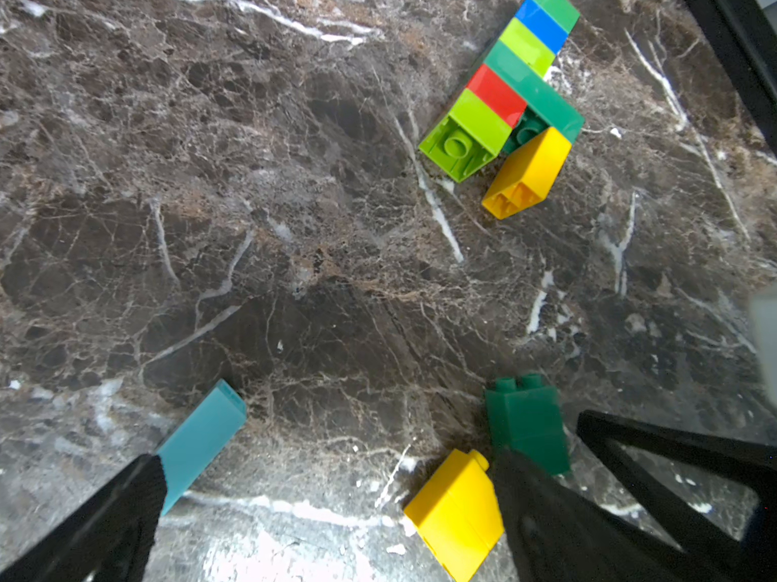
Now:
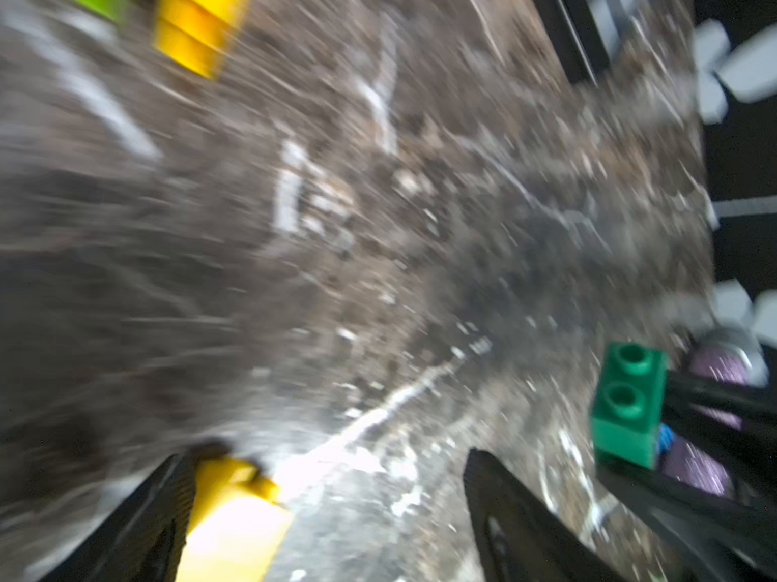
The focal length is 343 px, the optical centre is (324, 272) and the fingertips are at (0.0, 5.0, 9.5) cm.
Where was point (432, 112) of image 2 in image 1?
[669, 273]
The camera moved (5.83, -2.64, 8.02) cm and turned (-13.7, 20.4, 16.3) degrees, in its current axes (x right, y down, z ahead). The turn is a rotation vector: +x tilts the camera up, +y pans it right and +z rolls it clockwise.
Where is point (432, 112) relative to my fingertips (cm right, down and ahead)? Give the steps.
Same point in image 1: (669, 273)
Lens distortion: small
Without the rotation = (669, 273) rotated by (13.7, -20.4, -16.3) degrees = (473, 134)
Shift in x = 473 - 432 = 41 px
Pixels from centre = 473 - 324 = 149 px
Depth = (focal length × move right - pixels from centre × move ahead) / shift = (343 × 5.83 - 149 × 8.02) / 41 = (1999.69 - 1194.98) / 41 = 804.71 / 41 = 19.6 cm
Right of the camera ≈ 6.1 cm
Down from the camera ≈ -8.6 cm
From the fingertips = (right, down, depth) - fingertips = (6.1, -8.6, 19.6) - (0.0, 5.0, 9.5) = (6.1, -13.6, 10.1) cm
Would the fingertips close on that exact spot? no
